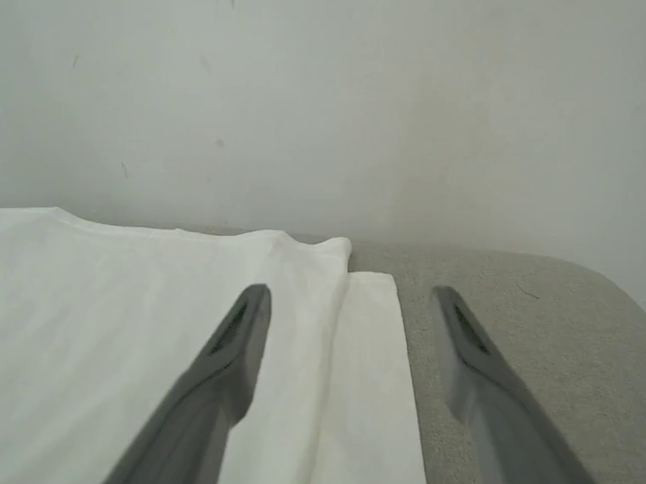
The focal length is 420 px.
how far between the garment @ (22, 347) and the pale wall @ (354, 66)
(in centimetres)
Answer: 37.2 cm.
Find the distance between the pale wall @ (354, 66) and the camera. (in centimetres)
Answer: 43.7 cm.
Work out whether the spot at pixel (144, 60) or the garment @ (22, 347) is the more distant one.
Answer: The spot at pixel (144, 60).
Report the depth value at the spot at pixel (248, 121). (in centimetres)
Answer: 48.5 cm.
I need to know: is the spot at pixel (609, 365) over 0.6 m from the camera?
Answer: No.
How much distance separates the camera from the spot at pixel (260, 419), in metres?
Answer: 0.222 m.
